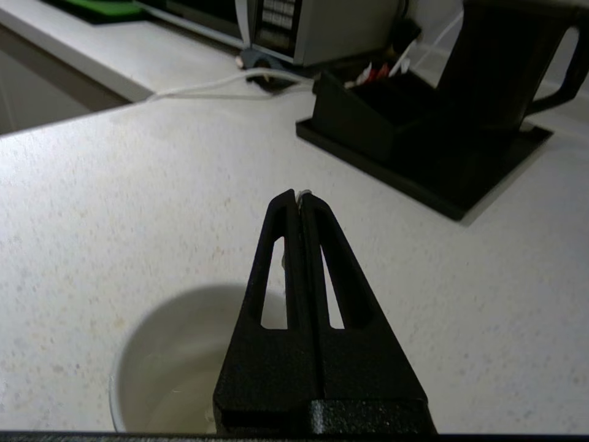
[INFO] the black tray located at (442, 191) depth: 474 millimeters
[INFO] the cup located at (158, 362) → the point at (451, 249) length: 313 millimeters
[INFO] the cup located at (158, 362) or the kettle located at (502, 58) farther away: The kettle
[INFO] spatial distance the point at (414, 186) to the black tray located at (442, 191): 37 millimeters
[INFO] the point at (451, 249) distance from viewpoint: 406 millimeters
